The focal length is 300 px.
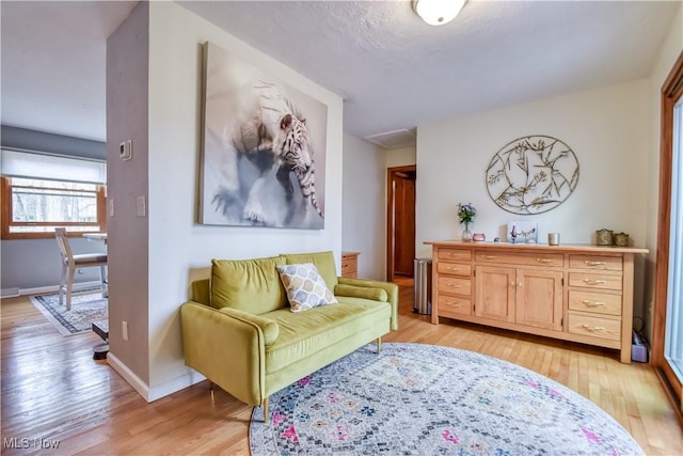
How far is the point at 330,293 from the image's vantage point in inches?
95.4

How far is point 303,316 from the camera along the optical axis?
2.02 m

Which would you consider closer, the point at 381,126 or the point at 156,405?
the point at 156,405

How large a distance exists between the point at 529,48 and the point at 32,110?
530 cm

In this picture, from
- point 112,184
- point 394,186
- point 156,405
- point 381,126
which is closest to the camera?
point 156,405

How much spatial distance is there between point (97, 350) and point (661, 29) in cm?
470

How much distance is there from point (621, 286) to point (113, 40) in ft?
13.8

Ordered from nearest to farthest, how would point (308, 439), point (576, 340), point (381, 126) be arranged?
point (308, 439), point (576, 340), point (381, 126)

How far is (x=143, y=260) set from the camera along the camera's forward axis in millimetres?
1854

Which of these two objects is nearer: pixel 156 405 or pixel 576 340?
pixel 156 405

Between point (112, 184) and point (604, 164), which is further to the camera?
point (604, 164)

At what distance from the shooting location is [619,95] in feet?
9.35

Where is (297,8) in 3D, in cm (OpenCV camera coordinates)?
(-28, -138, 191)

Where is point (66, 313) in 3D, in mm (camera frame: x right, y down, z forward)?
(-3157, 981, 3498)

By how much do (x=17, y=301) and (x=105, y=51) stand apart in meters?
3.63

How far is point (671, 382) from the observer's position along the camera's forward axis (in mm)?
1951

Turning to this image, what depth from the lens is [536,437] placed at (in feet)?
4.93

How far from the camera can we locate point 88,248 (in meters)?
4.91

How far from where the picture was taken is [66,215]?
15.7 feet

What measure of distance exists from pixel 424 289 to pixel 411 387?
6.01 feet

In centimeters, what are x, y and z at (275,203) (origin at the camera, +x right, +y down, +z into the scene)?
(-54, -20, 252)

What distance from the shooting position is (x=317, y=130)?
9.51ft

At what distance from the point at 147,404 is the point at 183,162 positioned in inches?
57.9
